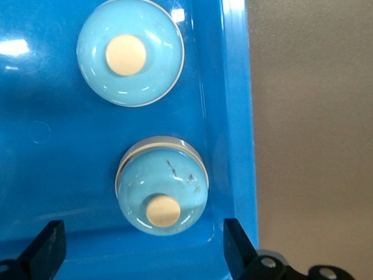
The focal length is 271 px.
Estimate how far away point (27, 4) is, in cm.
16.2
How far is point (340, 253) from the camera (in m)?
0.217
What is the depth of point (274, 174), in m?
0.197
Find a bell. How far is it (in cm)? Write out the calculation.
Position in the image: (161, 195)
Edges: (161, 136), (161, 234)
Size in pixels = 234 - 136 = 98 px
Physical size ~ 6.1 cm
Distance = focal length * physical size / size in pixels = 271 * 6.1 / 98 = 16.9 cm
